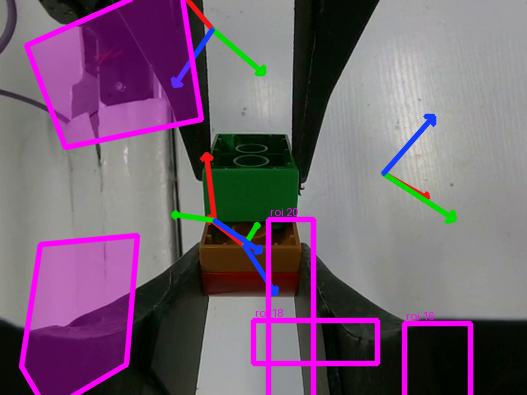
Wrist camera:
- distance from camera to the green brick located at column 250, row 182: 4.9 inches.
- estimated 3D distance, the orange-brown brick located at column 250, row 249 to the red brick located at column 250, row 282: 0.5 inches.
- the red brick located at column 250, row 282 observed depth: 4.8 inches.
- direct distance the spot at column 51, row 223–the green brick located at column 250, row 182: 17.8 inches.
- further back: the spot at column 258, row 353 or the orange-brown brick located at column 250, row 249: The spot at column 258, row 353.
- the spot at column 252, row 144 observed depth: 6.1 inches.
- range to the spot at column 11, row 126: 20.4 inches.
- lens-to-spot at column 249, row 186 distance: 4.9 inches.
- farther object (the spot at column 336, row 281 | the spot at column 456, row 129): The spot at column 456, row 129.
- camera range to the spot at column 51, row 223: 19.1 inches.
